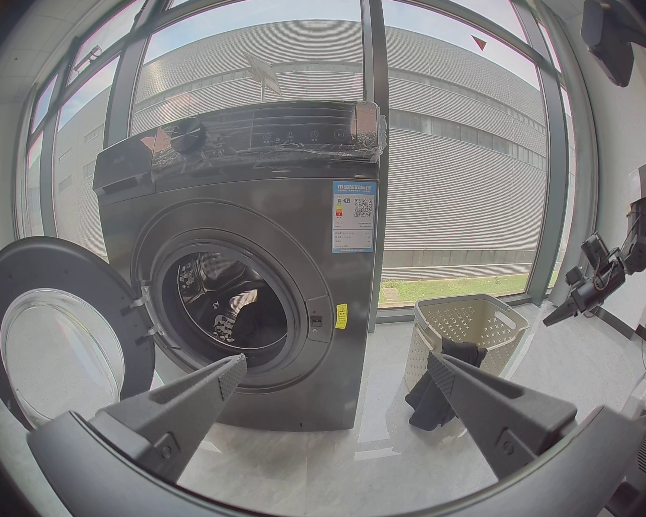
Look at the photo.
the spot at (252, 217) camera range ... 29.2 centimeters
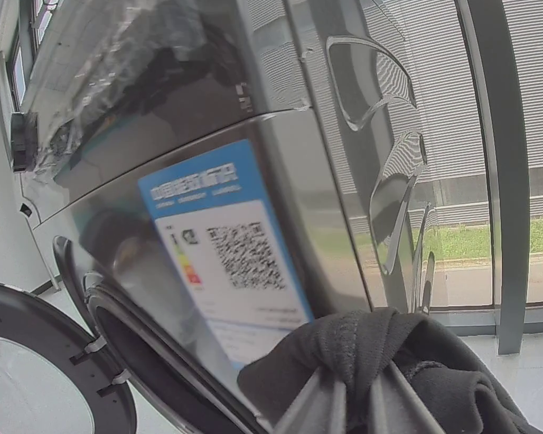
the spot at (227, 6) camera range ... 6.8 centimeters
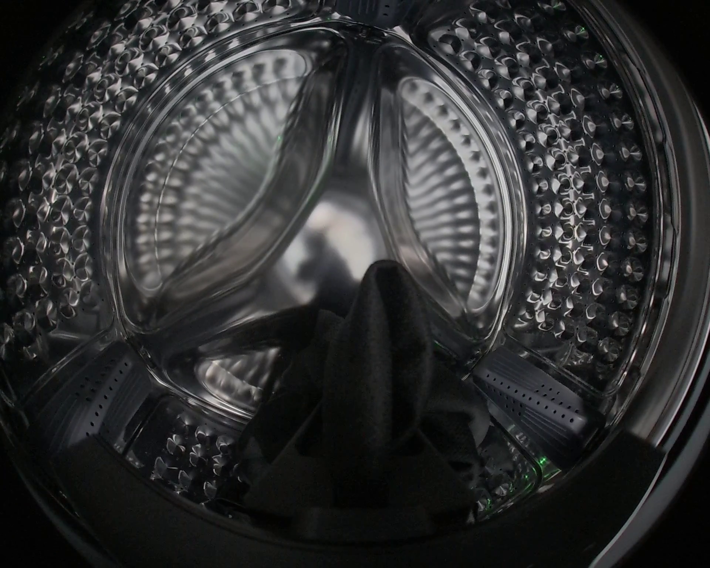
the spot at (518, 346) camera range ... 19.8 centimeters
